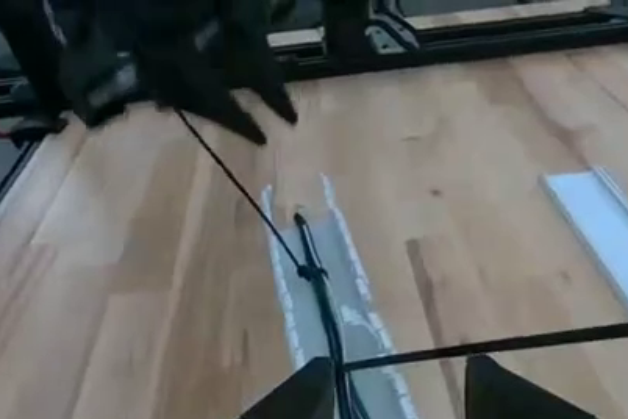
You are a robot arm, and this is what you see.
Determine if the end effector, advanced 6 cm along its pointing direction, would still be short of the duct at (386,415). -> yes
As seen by the hand camera, should the hand move up or down to line up on the duct at (386,415)? -> down
